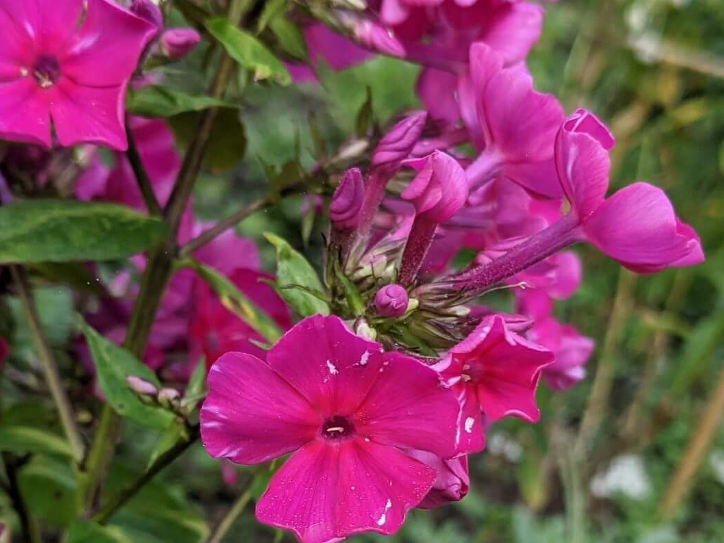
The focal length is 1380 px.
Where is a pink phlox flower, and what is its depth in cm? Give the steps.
Location: (331, 429)
Edges: (208, 391), (456, 452)
Apparent size = √((456 - 208)² + (452 - 391)²) = 255 px
Real size ≈ 3.3 cm
Depth = focal length × real size / apparent size = 1380 × 3.3 / 255 = 17.9 cm
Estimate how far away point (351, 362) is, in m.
0.17
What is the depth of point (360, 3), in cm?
20.5
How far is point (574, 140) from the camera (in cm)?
17.7
